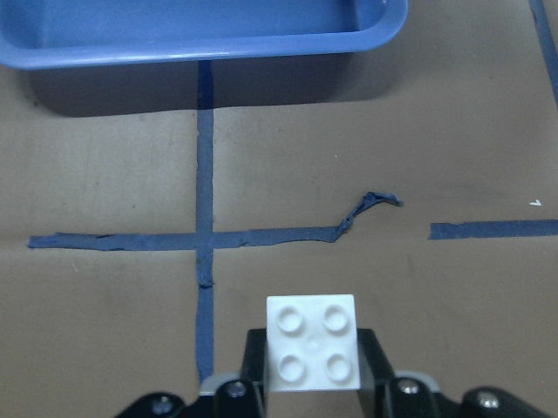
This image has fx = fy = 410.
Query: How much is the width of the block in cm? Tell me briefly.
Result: For the block, the width is 3.2 cm.
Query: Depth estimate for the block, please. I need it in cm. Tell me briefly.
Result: Measured from the camera, the block is 14.4 cm away.
